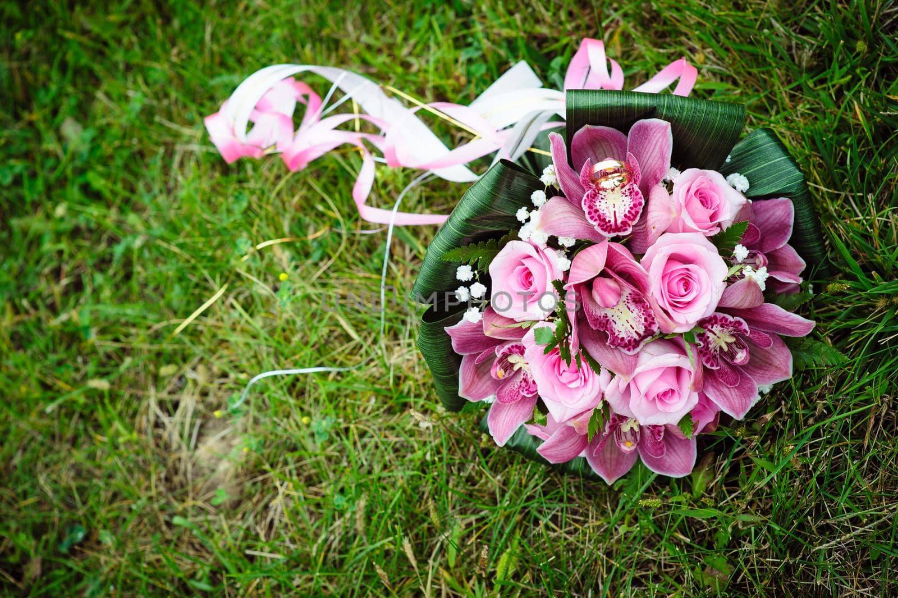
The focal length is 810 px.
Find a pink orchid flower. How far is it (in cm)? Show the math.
Pixel: (596, 199)
Opposite edges: (548, 233), (668, 122)
Span in the image = √((668 − 548)² + (233 − 122)²) = 163 px
Physical span ≈ 8.8 cm
Distance = focal length × physical span / span in the image = 810 × 8.8 / 163 = 43.7 cm
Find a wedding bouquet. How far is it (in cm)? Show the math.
Pixel: (574, 250)
Opposite edges: (242, 83), (789, 357)
Span in the image = √((789 − 242)² + (357 − 83)²) = 612 px
Physical span ≈ 34.0 cm
Distance = focal length × physical span / span in the image = 810 × 34.0 / 612 = 45.0 cm
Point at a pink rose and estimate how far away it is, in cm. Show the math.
Pixel: (683, 279)
Opposite edges: (681, 331), (686, 232)
Span in the image = √((686 − 681)² + (331 − 232)²) = 99 px
Physical span ≈ 5.0 cm
Distance = focal length × physical span / span in the image = 810 × 5.0 / 99 = 40.9 cm
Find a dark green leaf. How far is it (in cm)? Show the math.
Pixel: (680, 112)
Opposite edges: (568, 103), (737, 135)
Span in the image = √((737 − 568)² + (135 − 103)²) = 172 px
Physical span ≈ 9.3 cm
Distance = focal length × physical span / span in the image = 810 × 9.3 / 172 = 43.8 cm
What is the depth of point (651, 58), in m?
0.601
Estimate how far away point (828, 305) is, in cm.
51.6
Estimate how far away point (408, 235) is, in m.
0.635
